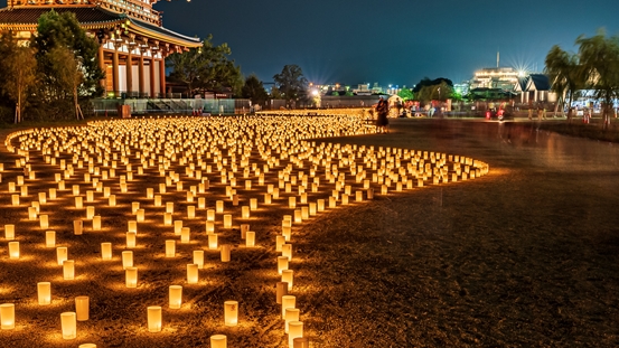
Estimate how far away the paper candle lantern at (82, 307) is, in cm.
409.4
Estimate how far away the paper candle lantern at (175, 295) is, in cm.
436.3
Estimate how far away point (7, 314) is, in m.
4.00
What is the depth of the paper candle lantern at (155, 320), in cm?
393.2
